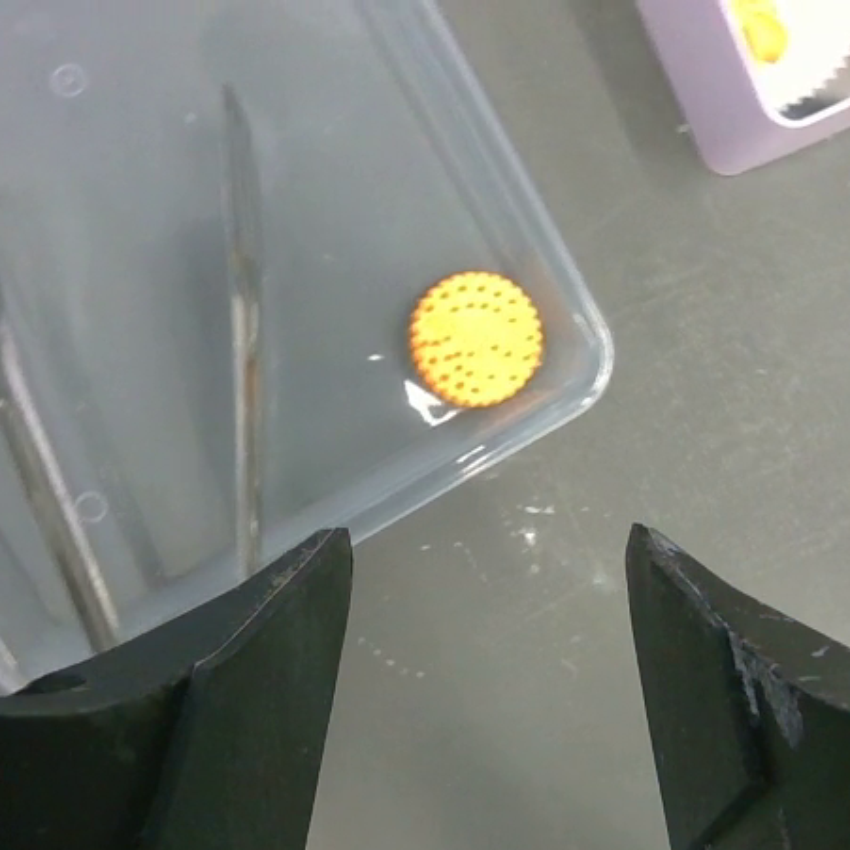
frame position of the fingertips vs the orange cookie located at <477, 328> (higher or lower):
lower
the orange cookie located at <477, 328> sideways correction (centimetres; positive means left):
0.3
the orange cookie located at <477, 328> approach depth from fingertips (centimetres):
12.2
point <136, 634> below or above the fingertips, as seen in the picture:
below
